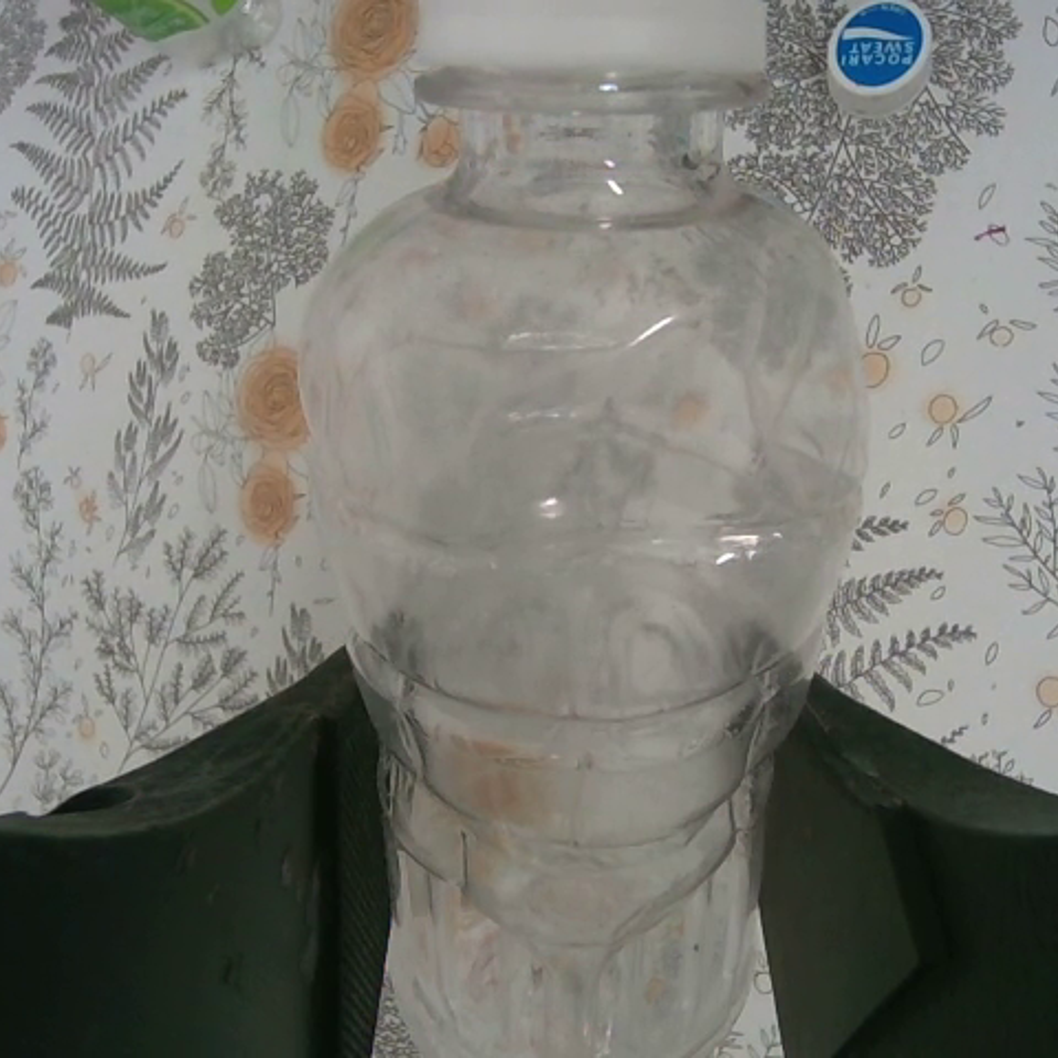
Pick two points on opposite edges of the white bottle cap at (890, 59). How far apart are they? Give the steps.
Actual size ≈ 2.9 cm
Edge pixels: (827, 59), (929, 59)
Apparent size = 929 - 827 = 102 px
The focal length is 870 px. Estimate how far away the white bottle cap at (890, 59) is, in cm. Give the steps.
Depth = focal length * actual size / apparent size = 870 * 2.9 / 102 = 24.7 cm
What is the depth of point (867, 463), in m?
0.268
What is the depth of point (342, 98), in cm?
33.3
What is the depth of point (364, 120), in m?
0.330
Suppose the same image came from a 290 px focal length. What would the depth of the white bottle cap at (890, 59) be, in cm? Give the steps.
Depth = focal length * actual size / apparent size = 290 * 2.9 / 102 = 8.2 cm
